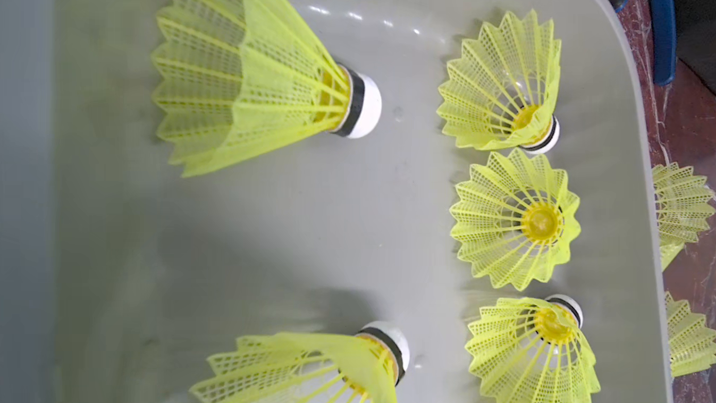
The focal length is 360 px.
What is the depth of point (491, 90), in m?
0.184
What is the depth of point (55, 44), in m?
0.069
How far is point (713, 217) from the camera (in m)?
0.433
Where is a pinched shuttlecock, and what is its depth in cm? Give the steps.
Pixel: (499, 91)
Opposite edges: (498, 149), (500, 24)
Apparent size = sqrt((500 - 498)**2 + (149 - 24)**2) = 125 px
Real size ~ 6.0 cm
Distance from the camera = focal length * real size / apparent size = 360 * 6.0 / 125 = 17.3 cm
